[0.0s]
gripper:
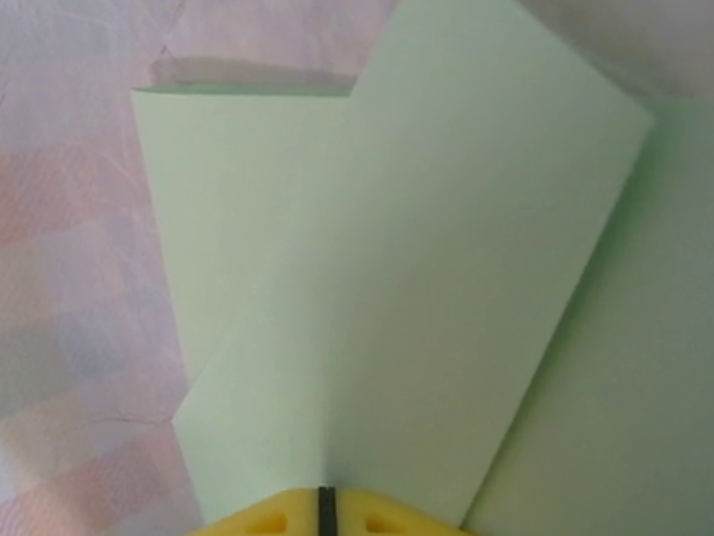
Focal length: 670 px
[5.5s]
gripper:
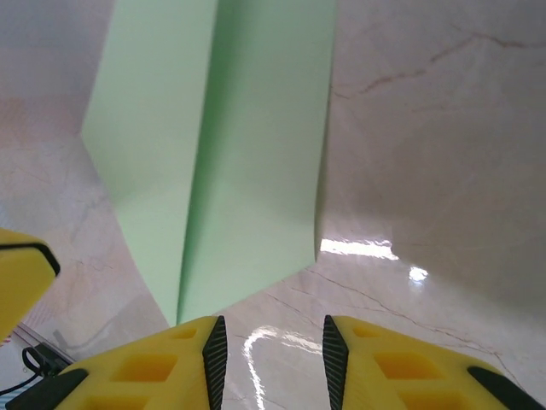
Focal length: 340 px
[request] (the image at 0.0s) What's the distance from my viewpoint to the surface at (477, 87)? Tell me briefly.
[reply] Roughly 59 millimeters from the viewpoint.
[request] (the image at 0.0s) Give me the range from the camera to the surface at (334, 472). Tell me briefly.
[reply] Roughly 93 millimeters from the viewpoint.
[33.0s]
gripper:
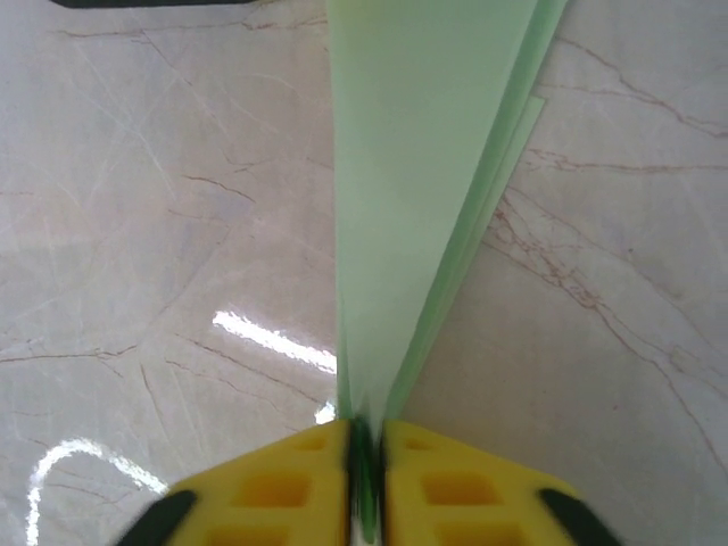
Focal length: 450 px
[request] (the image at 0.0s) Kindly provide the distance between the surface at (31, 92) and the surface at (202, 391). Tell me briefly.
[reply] 74 millimeters
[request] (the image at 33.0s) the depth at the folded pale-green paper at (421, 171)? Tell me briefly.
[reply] 86 millimeters or so.
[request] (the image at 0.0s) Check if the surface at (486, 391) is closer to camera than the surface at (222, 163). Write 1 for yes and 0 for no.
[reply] 1
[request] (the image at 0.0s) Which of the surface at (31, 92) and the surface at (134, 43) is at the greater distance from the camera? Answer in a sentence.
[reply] The surface at (31, 92) is the more distant one.
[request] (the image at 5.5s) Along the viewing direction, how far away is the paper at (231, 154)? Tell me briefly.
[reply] Looks like 132 millimeters.
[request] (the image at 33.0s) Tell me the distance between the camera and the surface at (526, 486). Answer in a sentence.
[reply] It's about 64 millimeters away.
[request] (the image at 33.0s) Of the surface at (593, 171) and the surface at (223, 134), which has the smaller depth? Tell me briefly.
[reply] the surface at (593, 171)
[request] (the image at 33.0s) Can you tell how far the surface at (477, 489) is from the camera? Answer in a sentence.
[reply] Its depth is about 70 millimeters.
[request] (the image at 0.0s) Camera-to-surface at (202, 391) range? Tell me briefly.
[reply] Estimated at 117 millimeters.
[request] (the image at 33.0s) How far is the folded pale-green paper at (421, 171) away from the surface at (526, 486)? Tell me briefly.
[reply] About 56 millimeters, straight-line.
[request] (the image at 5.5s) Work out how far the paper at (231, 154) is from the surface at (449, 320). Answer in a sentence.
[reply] That's roughly 94 millimeters.
